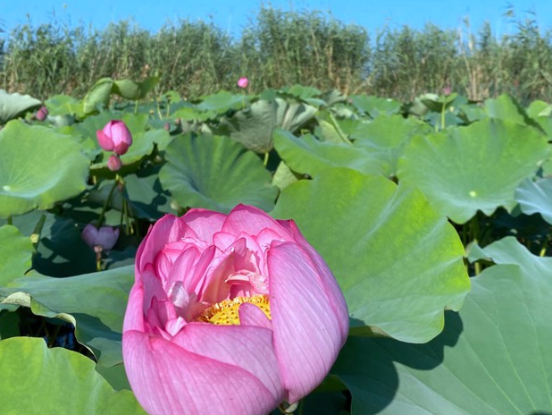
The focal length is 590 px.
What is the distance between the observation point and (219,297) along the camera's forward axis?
503 mm

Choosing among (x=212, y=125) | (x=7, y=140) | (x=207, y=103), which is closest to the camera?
(x=7, y=140)

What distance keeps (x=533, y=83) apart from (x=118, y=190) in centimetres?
597

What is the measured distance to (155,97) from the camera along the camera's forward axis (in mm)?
6216

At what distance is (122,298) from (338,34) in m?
9.24

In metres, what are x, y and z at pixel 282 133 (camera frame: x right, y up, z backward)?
(0.02, 0.20, -1.59)

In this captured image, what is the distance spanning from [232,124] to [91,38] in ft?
19.5

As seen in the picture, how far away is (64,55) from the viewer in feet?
21.6

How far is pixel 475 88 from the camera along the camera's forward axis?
669 centimetres

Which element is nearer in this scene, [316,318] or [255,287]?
[316,318]

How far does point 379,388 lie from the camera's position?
592 mm

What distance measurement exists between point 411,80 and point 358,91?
856 millimetres

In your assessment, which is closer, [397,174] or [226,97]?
[397,174]

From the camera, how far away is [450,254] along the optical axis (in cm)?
62

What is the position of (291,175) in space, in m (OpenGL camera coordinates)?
(0.04, 0.09, -1.66)

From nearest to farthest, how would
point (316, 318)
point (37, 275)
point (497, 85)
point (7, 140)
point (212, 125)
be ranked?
point (316, 318) → point (37, 275) → point (7, 140) → point (212, 125) → point (497, 85)

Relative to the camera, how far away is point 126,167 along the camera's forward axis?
1.66 meters

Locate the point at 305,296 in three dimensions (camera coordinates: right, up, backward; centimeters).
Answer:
(2, -6, -41)

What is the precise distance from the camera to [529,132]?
1.52 metres

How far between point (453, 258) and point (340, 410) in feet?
1.71

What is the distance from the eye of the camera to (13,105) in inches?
99.3

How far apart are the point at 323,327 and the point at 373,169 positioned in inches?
39.8

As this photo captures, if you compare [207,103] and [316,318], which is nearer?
[316,318]
